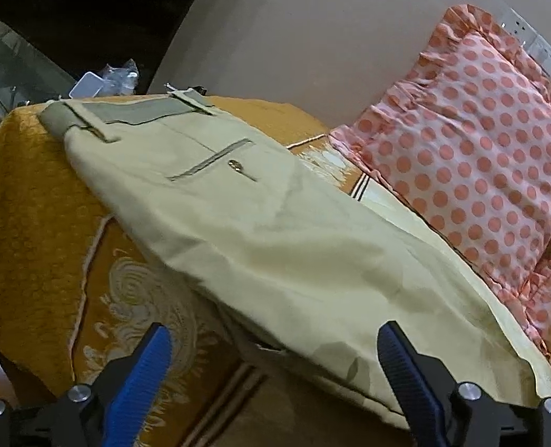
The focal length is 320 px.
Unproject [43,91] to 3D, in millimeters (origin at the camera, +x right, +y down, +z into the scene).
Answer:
(-849, -505, 892)

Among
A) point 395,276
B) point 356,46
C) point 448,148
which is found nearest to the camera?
point 395,276

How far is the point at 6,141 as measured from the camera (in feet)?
0.55

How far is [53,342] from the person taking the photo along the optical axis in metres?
0.27

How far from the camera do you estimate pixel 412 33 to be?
0.57 metres

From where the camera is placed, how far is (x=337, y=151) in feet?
1.74

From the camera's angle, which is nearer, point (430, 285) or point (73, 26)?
point (430, 285)

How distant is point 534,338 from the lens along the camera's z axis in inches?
17.69

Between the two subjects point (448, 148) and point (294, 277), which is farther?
point (448, 148)

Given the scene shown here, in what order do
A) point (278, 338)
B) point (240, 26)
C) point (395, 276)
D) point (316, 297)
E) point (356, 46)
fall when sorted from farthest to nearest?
1. point (240, 26)
2. point (356, 46)
3. point (395, 276)
4. point (316, 297)
5. point (278, 338)

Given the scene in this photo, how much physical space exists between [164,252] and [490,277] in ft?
1.91

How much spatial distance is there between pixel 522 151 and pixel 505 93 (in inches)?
4.50

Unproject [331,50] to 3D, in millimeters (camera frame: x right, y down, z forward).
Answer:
(124, -389, 644)

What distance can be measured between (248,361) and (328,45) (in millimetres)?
703

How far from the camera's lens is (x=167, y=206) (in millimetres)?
143

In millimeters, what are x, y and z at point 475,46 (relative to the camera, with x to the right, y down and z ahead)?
(397, -363, 485)

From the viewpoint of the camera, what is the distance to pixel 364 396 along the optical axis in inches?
4.61

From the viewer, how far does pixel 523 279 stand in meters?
0.49

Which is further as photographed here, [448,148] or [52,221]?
[448,148]

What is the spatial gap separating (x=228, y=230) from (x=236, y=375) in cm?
6.9

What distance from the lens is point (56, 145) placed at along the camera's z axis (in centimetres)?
15.6

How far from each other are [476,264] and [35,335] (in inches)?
26.61

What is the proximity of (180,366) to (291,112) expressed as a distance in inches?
20.02
